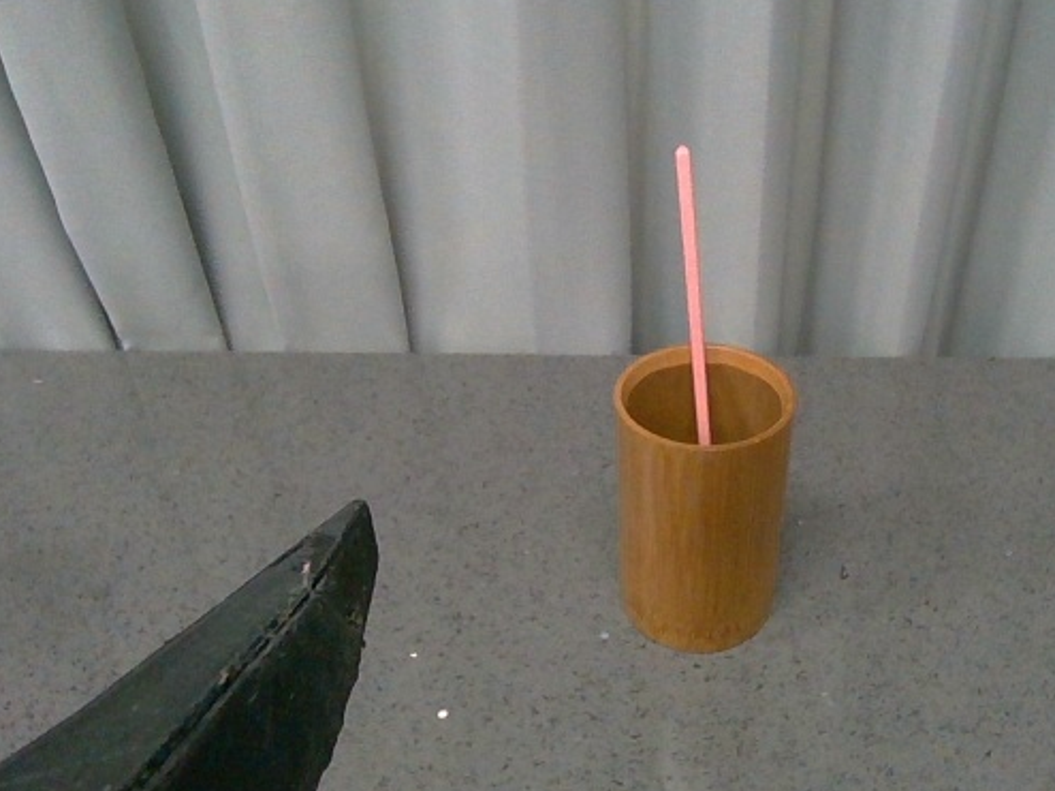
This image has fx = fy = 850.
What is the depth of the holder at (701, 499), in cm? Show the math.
Actual size ~ 7.5 cm
Edges: (620, 502), (784, 494)
Apparent size = sqrt((784 - 620)**2 + (502 - 494)**2) = 164 px
Depth = focal length * actual size / apparent size = 850 * 7.5 / 164 = 38.9 cm
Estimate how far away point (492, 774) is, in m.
0.364
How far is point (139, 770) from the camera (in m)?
0.061
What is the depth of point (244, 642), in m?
0.074
